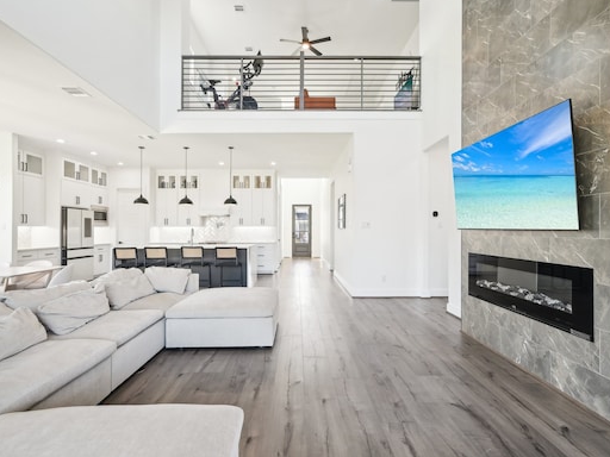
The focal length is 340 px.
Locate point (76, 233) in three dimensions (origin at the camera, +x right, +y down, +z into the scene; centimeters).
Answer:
(-499, 12, 729)

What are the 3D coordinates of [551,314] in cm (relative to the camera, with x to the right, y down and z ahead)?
(184, 65, 256)

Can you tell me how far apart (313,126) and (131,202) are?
5.83 metres

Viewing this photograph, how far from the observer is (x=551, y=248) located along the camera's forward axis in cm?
256

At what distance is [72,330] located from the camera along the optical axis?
2463 mm

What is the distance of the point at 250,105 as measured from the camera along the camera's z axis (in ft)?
20.4

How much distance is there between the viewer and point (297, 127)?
5645 millimetres

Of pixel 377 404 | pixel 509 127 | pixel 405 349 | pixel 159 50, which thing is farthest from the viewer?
pixel 159 50

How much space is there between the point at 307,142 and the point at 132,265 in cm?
402

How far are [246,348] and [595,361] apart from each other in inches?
106

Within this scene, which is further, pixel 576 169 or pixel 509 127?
pixel 509 127

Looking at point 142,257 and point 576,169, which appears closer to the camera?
point 576,169

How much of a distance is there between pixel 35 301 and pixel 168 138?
4110mm

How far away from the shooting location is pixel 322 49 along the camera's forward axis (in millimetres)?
8287

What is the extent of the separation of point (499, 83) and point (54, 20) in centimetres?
425

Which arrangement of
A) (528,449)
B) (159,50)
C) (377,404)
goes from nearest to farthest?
(528,449) → (377,404) → (159,50)

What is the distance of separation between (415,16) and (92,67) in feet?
20.3

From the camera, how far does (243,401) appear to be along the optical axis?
7.52ft

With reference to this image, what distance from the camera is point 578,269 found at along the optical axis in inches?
91.5

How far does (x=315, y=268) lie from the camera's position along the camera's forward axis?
33.3ft

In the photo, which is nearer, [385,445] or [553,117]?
[385,445]

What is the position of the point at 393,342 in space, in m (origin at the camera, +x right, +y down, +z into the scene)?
(0.91, 1.18, 3.51)

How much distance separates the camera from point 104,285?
3.21 m
